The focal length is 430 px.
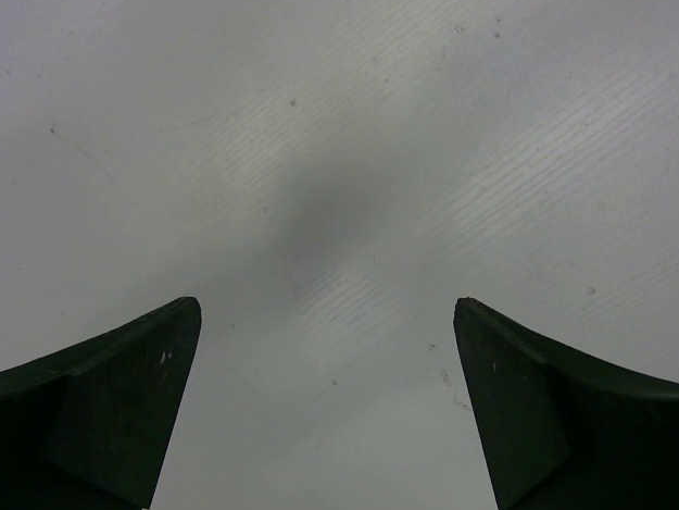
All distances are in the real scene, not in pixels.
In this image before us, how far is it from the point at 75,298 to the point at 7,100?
10.8 centimetres

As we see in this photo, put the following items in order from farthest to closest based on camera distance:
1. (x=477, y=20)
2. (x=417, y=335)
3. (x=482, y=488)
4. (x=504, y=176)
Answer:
(x=482, y=488) > (x=417, y=335) > (x=504, y=176) > (x=477, y=20)

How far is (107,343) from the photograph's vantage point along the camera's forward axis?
10.0cm

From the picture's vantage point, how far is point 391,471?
0.271m

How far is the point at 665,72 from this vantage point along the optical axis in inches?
7.86

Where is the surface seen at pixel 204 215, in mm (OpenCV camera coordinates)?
(-72, -21, 226)

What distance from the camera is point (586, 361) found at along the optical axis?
0.286ft

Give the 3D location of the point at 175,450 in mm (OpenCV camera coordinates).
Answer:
(-106, 126, 271)

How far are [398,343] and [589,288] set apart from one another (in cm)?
11.0

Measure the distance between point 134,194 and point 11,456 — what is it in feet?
0.587

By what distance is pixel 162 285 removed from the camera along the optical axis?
0.239 metres

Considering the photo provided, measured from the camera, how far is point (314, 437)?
26.5cm

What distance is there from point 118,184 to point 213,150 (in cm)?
5.5

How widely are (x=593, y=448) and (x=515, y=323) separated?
0.048 m

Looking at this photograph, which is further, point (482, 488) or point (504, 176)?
point (482, 488)

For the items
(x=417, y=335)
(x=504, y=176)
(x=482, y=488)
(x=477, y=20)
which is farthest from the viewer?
(x=482, y=488)

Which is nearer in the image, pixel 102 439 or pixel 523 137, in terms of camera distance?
pixel 102 439

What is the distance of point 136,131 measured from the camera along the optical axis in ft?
0.704

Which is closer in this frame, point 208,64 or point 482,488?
point 208,64

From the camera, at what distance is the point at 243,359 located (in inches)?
9.86

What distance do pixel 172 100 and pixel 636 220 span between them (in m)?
0.246

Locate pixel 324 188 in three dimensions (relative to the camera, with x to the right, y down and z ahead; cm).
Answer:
(-0.8, -3.4, 22.0)

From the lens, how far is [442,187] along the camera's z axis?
21.8cm
